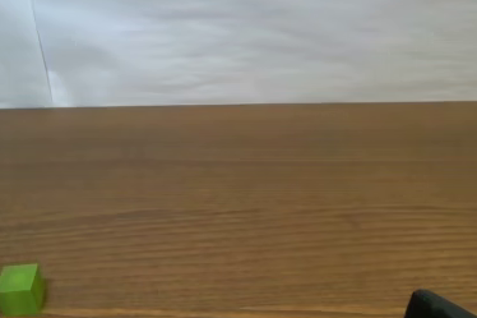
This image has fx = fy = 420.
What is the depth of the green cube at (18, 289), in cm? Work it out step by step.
True span ≈ 3.5 cm
Opposite edges: (17, 266), (21, 314)
Apparent span = √((21 - 17)² + (314 - 266)²) = 48 px
Distance from the camera = focal length · true span / apparent span = 420 · 3.5 / 48 = 30.6 cm
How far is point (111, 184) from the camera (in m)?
0.460
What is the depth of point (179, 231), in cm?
38.9
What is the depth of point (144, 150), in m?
0.523
